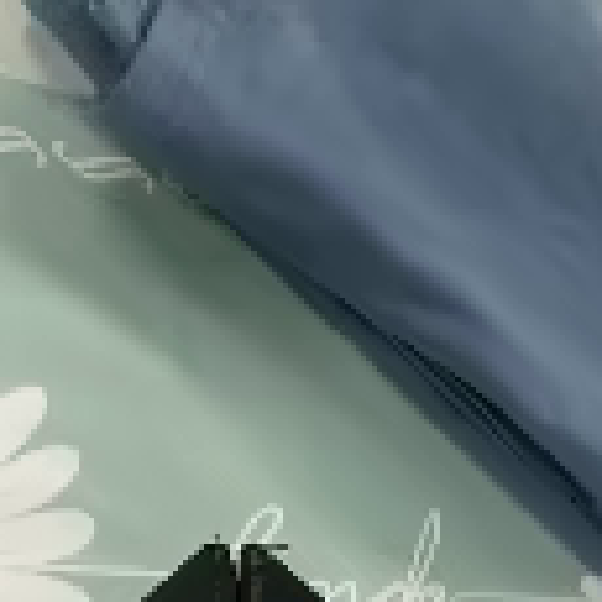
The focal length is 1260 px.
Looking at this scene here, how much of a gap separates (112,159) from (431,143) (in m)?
0.111

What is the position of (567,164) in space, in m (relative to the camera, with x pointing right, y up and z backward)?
(0.093, 0.047, -0.448)

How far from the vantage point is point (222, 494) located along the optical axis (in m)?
0.368

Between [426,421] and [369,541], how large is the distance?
47 millimetres

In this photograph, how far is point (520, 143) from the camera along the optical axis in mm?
439

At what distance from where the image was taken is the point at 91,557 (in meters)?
0.340

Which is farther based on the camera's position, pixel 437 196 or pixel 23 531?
pixel 437 196

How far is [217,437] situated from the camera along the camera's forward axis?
1.215ft

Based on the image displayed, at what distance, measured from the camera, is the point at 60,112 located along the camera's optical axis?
36.0 cm

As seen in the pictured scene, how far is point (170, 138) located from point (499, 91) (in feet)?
0.405

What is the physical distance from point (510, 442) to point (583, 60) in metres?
0.135

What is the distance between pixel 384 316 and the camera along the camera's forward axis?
0.402 m

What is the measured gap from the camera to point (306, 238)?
0.391 metres

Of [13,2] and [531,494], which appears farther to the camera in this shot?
[531,494]

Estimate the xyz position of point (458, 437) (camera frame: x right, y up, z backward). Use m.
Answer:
(0.053, -0.046, -0.425)

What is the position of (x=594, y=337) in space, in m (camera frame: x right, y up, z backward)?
(0.102, -0.013, -0.442)

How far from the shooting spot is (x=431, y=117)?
16.57 inches

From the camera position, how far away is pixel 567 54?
44.3 centimetres

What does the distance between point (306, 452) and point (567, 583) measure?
12.1 centimetres

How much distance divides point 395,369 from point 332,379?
26 mm

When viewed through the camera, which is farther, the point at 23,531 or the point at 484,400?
the point at 484,400
